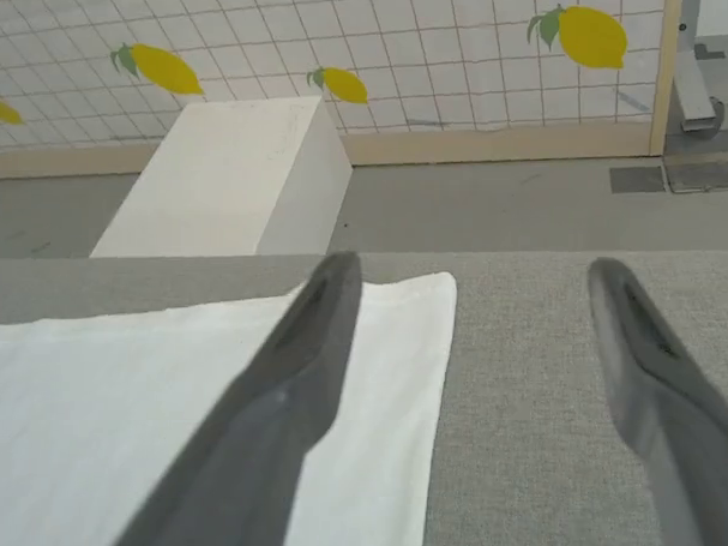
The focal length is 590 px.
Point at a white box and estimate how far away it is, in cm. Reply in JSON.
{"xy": [238, 192], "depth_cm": 72.5}
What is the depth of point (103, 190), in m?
1.005
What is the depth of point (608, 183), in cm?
82.0
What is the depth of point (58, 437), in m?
0.281
